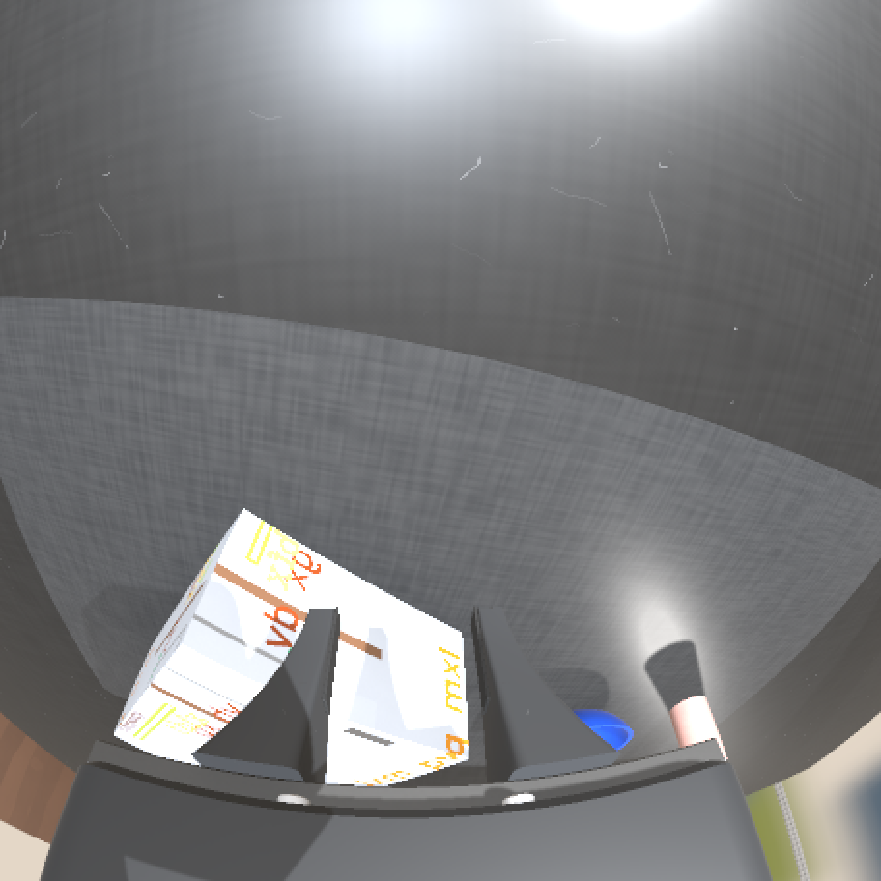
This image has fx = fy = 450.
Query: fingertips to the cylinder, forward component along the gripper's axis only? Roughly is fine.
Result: 0.04 m
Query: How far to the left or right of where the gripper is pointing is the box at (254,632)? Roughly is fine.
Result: 0.05 m left
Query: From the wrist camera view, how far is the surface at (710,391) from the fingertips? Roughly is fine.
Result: 0.13 m
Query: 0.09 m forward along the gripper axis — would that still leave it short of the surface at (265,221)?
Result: no
